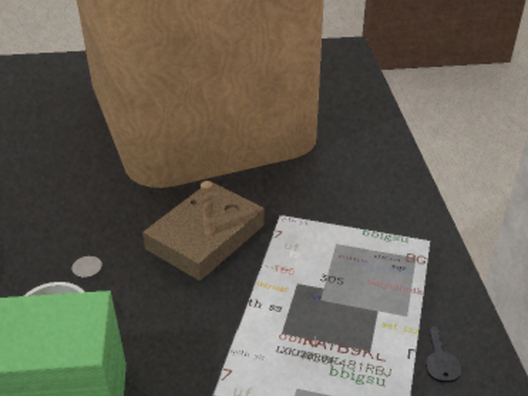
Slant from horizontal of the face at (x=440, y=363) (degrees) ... 0
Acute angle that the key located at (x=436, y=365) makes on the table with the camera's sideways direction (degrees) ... 90
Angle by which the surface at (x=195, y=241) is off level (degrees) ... 0
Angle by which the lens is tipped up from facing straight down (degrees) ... 50
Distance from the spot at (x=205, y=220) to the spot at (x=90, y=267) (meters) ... 0.11
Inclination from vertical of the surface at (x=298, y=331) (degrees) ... 90
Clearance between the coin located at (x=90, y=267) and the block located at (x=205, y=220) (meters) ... 0.04
